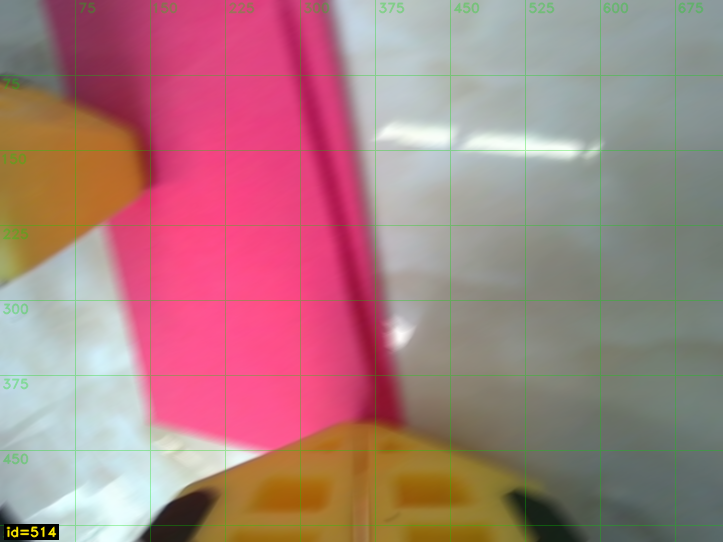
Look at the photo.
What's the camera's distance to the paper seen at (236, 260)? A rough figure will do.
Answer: About 10 cm.
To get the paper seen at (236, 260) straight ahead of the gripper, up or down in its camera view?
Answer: Up.
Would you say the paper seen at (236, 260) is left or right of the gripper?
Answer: Left.
